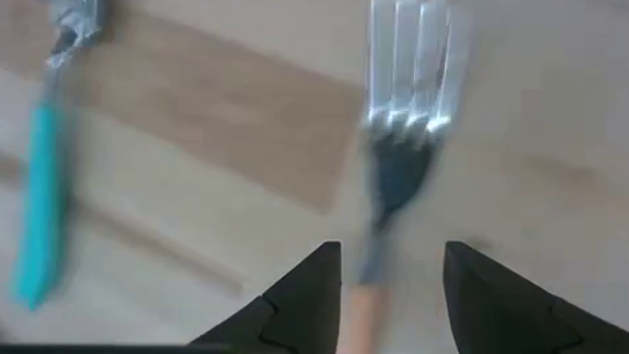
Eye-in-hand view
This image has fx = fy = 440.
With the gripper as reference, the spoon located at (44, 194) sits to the left.
